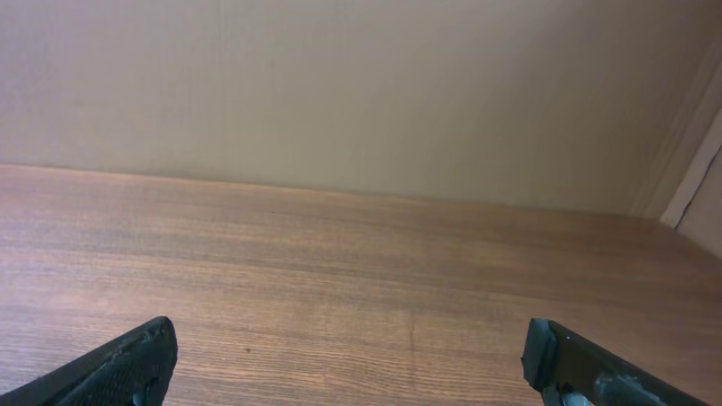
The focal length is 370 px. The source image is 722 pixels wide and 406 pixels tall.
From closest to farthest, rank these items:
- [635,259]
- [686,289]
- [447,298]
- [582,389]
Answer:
[582,389]
[447,298]
[686,289]
[635,259]

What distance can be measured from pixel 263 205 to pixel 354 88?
23.1 cm

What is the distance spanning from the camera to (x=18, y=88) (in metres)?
0.580

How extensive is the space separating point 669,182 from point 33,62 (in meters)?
1.057

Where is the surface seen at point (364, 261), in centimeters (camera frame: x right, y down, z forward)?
(1.0, 7.3, 45.6)

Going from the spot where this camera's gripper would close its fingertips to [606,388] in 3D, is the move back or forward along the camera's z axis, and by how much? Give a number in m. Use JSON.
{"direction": "back", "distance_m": 0.027}

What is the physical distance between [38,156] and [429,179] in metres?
0.678

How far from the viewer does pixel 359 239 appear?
49.9 centimetres

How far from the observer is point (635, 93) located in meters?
0.561

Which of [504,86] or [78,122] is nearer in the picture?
[504,86]

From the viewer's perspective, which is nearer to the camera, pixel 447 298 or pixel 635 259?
pixel 447 298

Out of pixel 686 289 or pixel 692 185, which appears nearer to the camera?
pixel 686 289

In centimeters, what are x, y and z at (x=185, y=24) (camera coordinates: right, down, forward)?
(-25.2, -26.2, 53.3)

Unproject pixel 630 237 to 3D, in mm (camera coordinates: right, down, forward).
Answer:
(429, 55, 570)

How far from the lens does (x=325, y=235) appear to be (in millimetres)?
501

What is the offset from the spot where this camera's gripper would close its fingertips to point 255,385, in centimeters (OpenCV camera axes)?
(-8.0, 11.0, 19.3)

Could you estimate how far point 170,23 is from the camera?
0.533 metres

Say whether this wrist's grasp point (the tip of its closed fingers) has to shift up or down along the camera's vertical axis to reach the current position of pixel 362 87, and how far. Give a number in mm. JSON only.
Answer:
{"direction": "up", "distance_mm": 213}

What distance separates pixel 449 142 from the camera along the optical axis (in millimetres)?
603

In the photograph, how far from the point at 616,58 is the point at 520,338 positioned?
0.454 metres

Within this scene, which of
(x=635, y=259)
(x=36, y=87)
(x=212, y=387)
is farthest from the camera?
(x=36, y=87)

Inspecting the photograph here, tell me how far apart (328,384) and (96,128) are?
1.914 ft

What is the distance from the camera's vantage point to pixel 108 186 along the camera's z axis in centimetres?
57.9

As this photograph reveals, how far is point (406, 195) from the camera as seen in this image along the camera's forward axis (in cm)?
64.6

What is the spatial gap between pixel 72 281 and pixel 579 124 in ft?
2.350

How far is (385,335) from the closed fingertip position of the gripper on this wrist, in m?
0.269

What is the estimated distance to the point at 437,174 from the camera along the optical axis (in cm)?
62.8
